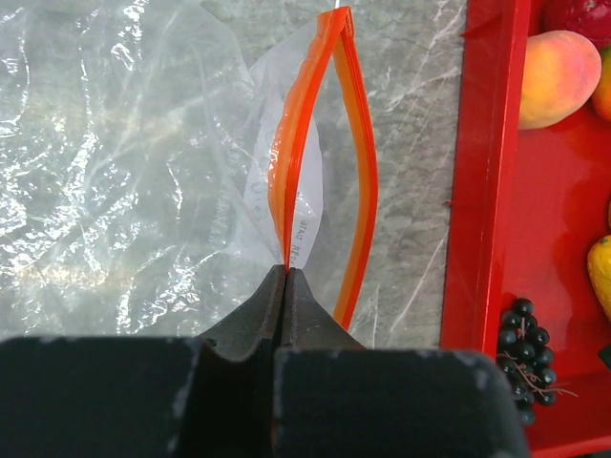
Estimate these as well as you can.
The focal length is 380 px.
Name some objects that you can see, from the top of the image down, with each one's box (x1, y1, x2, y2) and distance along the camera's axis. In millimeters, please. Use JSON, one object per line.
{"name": "red tray", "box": [441, 0, 611, 458], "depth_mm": 368}
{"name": "peach", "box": [519, 31, 601, 129], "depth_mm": 277}
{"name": "yellow fruit", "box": [587, 235, 611, 320], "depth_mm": 374}
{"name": "black grape bunch", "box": [496, 298, 576, 426], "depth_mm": 351}

